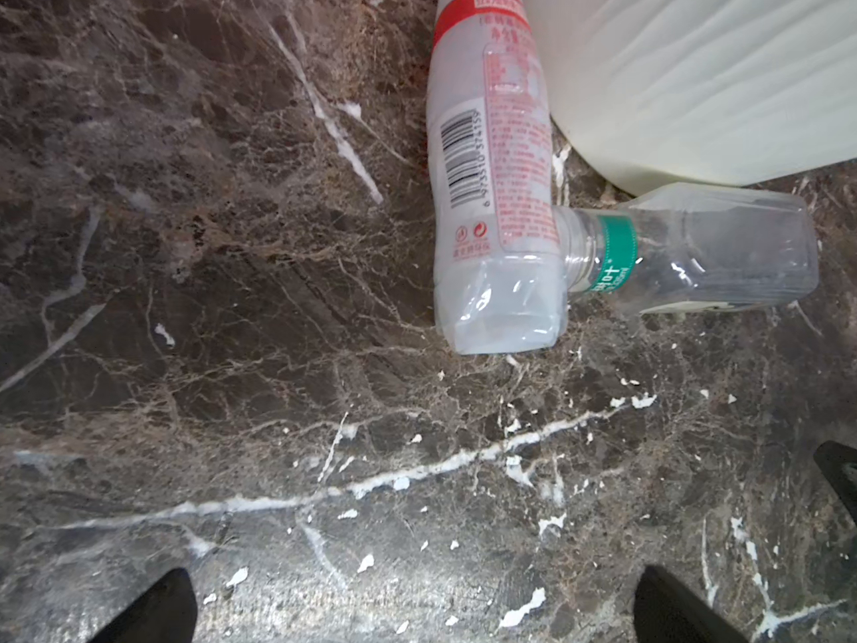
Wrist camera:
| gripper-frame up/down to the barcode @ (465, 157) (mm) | 67 up |
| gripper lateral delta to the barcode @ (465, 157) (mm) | 21 right |
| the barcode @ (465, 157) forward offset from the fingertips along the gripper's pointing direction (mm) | 128 |
